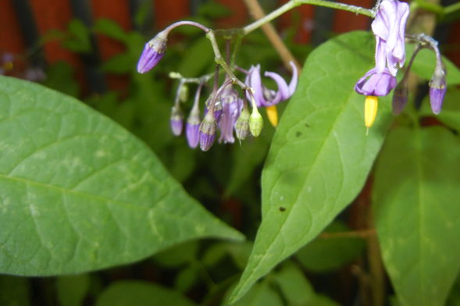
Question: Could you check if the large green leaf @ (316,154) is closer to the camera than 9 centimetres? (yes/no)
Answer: no

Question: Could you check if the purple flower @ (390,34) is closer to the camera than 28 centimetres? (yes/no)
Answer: yes

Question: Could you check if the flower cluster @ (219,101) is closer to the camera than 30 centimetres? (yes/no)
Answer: yes

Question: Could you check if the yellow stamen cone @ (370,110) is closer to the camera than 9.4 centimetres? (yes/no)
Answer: no

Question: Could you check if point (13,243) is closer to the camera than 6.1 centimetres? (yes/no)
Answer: no

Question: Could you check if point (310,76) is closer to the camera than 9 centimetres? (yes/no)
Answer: no

